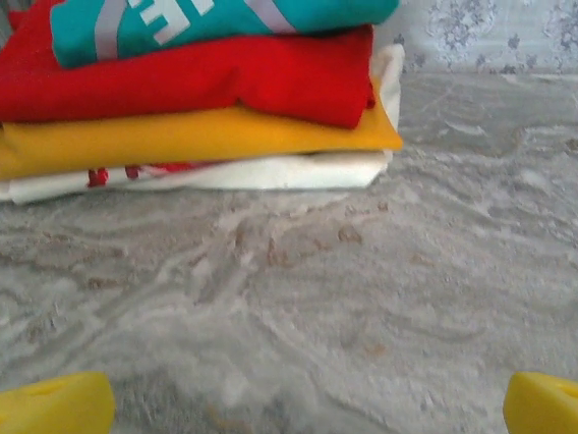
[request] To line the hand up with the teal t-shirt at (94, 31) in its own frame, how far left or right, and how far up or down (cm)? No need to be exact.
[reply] Left 12 cm and up 8 cm
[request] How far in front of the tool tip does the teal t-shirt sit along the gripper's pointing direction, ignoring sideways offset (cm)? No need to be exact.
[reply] 18 cm
